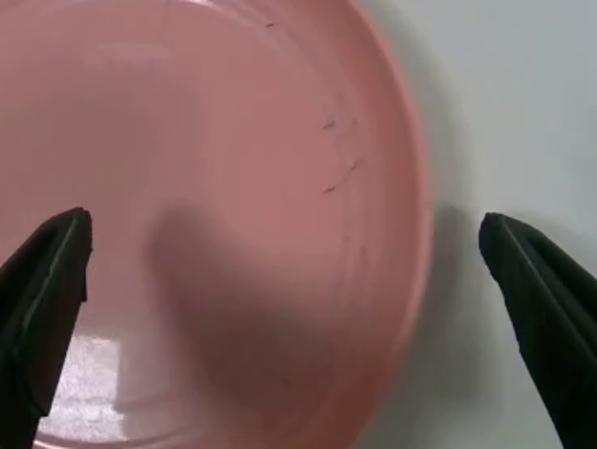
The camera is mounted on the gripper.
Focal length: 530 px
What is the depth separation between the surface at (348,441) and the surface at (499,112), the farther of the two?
The surface at (499,112) is 3.9 cm farther back.
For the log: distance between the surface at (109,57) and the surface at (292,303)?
Approximately 9.3 cm.
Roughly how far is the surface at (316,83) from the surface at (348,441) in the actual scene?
9.2 cm or so.
